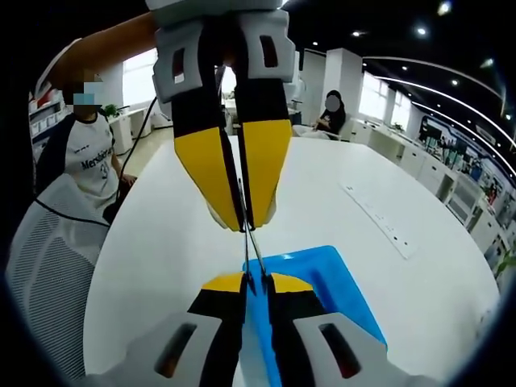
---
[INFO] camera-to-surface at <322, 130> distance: 2.1 m.
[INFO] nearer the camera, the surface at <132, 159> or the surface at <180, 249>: The surface at <180, 249>.
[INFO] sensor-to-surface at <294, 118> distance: 2.3 m.
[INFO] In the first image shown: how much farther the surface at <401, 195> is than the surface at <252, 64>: 0.4 m.
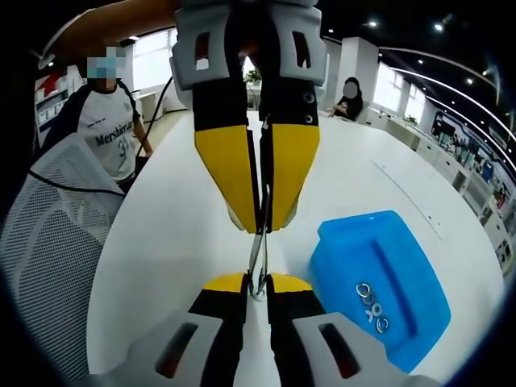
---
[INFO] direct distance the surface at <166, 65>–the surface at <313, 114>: 4.9 m.
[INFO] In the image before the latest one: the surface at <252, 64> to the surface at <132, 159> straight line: 3.1 m.
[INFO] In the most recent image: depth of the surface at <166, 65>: 2.8 m.
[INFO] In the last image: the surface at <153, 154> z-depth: 0.3 m.
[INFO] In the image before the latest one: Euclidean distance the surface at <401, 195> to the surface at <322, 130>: 1.9 m.
